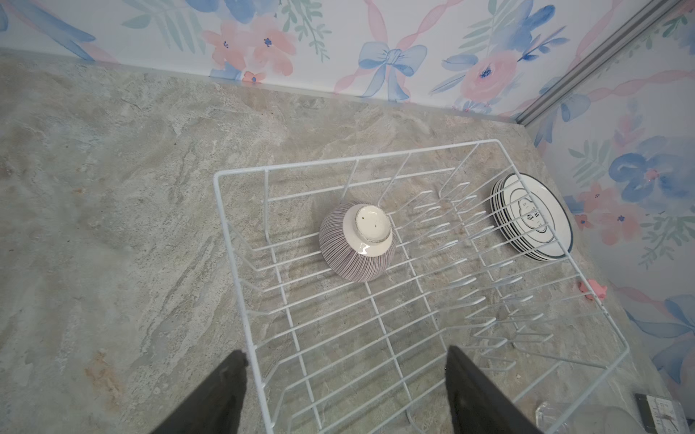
### Depth of the surface at (x=263, y=63) from the viewer?
0.438 m.

### How much farther than the surface at (x=110, y=215) is the surface at (x=603, y=222) from the camera?
0.307 m.

### Of the surface at (x=355, y=97) and the surface at (x=440, y=362), which one is farther from the camera?
The surface at (x=355, y=97).

### For this image, determine the depth of the surface at (x=283, y=239).
0.348 m.

